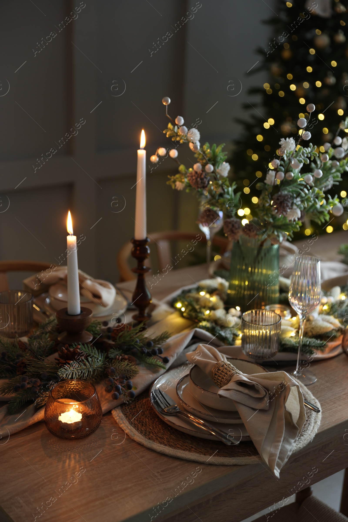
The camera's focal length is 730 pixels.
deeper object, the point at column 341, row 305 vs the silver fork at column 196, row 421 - The point at column 341, row 305
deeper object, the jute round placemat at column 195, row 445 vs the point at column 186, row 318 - The point at column 186, row 318
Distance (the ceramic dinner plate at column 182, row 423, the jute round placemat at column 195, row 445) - 5 centimetres
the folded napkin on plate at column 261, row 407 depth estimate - 124 centimetres
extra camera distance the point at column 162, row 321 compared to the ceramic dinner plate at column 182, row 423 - 36 centimetres
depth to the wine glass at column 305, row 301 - 142 centimetres
